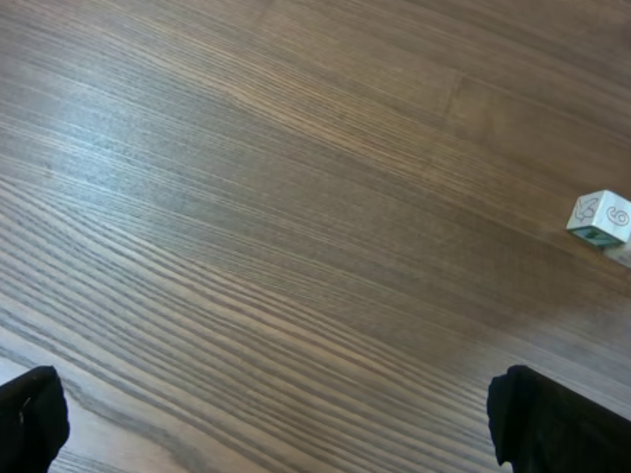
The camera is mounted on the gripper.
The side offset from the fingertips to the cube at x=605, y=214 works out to 23.4cm to the right.
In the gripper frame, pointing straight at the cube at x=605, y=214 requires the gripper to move down.
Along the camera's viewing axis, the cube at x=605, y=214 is 32.8cm out.
